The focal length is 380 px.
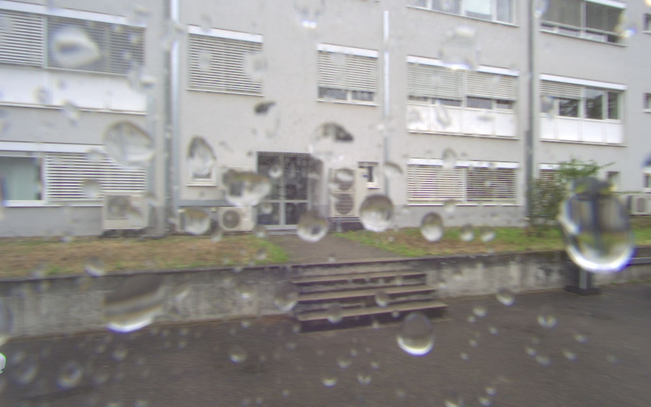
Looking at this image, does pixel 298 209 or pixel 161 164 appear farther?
pixel 298 209

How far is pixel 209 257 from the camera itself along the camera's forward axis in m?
5.90

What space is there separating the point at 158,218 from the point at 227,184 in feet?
6.28

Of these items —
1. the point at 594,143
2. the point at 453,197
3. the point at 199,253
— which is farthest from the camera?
the point at 594,143

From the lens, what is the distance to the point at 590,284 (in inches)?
241

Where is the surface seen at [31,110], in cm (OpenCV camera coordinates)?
(-677, -205, 926)

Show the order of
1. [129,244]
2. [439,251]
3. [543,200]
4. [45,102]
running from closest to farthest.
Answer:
1. [439,251]
2. [129,244]
3. [543,200]
4. [45,102]

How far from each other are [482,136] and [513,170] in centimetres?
176

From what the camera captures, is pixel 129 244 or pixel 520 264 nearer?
pixel 520 264

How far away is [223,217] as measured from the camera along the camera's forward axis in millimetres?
9885

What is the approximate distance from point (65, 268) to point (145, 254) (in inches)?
49.5

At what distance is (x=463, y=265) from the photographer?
235 inches

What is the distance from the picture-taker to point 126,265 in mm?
5270

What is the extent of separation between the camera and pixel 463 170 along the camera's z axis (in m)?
12.4

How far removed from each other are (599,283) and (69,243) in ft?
34.0

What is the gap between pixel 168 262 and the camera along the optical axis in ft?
18.2

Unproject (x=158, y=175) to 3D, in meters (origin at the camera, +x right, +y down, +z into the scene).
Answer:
(-4.19, -0.68, 9.94)

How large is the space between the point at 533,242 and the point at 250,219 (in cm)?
671

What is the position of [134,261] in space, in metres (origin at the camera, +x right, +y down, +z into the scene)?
(-2.71, 0.79, 5.63)

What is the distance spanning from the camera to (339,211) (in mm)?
10610

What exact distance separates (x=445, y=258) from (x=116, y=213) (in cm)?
759

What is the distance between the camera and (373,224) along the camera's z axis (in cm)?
1147

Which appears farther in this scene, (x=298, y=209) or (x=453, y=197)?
(x=298, y=209)
